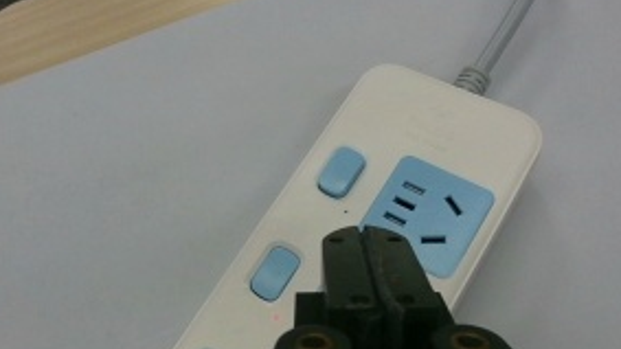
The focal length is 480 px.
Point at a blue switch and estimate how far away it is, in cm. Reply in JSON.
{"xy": [277, 273], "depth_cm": 15.8}
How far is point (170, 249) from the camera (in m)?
0.203
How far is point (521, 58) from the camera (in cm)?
20.5
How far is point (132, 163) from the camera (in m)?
0.223
